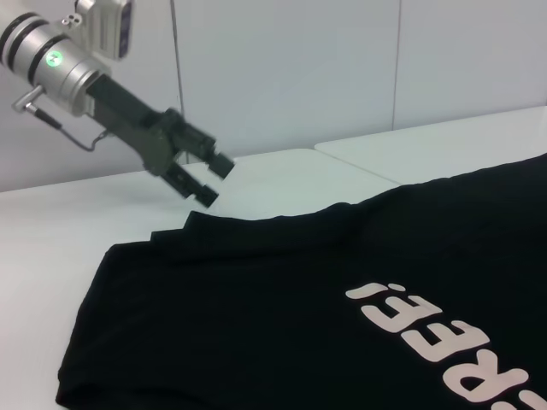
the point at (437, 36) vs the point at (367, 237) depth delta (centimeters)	43.9
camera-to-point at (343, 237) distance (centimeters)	49.4
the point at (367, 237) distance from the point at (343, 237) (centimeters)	2.3
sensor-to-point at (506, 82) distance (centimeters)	104.5
